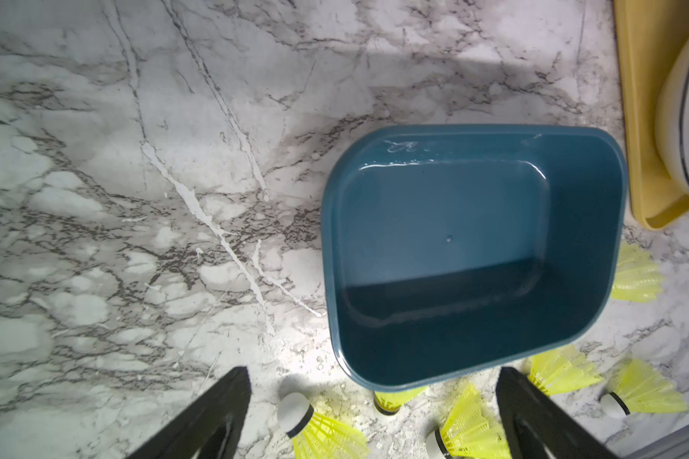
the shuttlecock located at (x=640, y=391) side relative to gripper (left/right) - right
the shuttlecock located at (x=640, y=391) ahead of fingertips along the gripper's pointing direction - 146 millimetres
